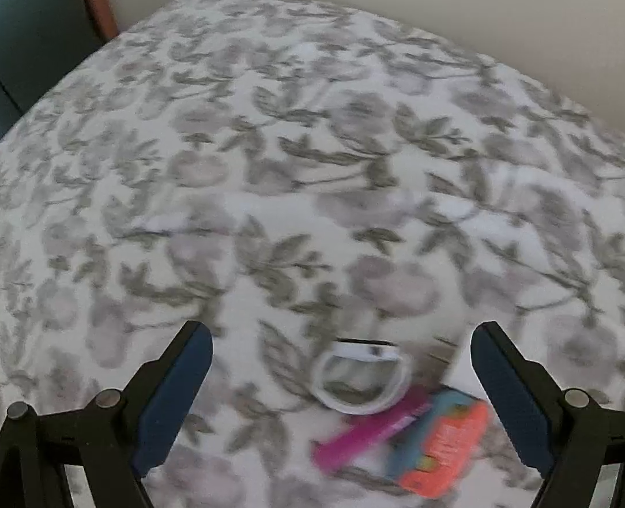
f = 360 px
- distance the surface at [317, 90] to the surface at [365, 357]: 27.4 cm
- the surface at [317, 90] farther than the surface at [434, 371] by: 12.8 cm
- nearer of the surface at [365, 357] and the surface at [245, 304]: the surface at [365, 357]
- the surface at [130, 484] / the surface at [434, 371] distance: 20.5 cm
